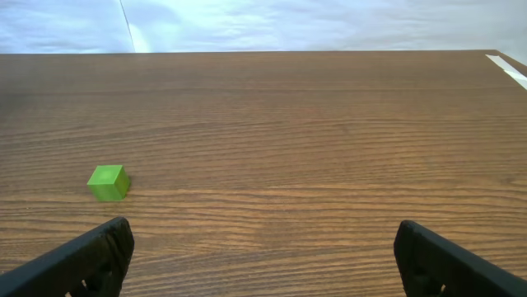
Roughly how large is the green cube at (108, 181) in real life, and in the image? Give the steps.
True size ≈ 3.7 cm
Edges: (108, 165), (108, 200)
Size in the image = 200 - 165 = 35 px
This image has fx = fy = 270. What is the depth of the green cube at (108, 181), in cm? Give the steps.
Depth = focal length * true size / size in the image = 270 * 3.7 / 35 = 28.5 cm
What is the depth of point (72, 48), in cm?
56.5
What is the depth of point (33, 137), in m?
0.355
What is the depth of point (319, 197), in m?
0.282
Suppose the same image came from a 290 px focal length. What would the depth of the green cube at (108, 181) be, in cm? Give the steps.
Depth = focal length * true size / size in the image = 290 * 3.7 / 35 = 30.7 cm
